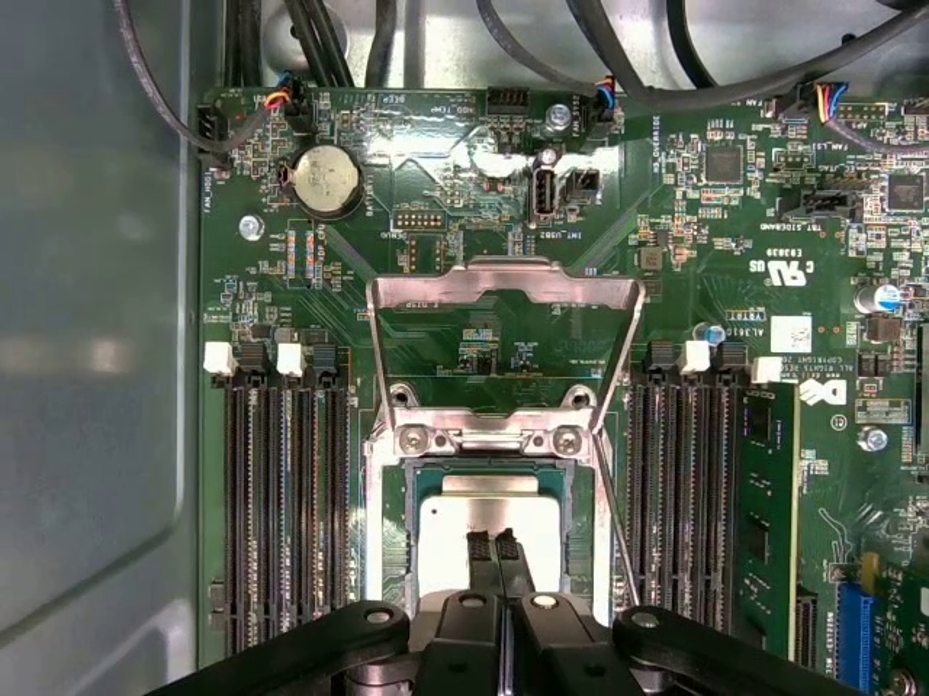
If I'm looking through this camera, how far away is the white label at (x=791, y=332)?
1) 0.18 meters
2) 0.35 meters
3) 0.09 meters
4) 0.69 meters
1
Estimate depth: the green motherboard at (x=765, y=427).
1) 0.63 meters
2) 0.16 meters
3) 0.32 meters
2
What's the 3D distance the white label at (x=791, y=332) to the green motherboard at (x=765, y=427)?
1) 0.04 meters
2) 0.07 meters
1
